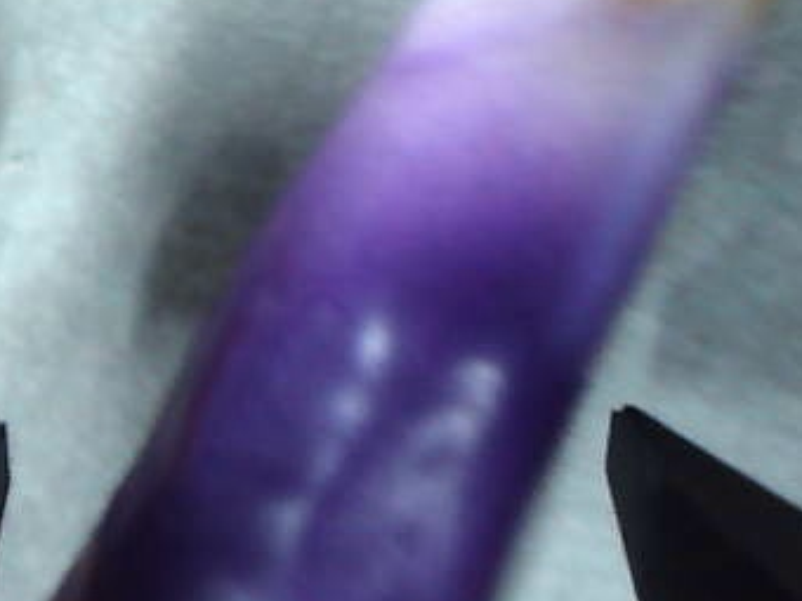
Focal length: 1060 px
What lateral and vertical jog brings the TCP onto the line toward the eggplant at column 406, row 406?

9 mm right, then 16 mm up

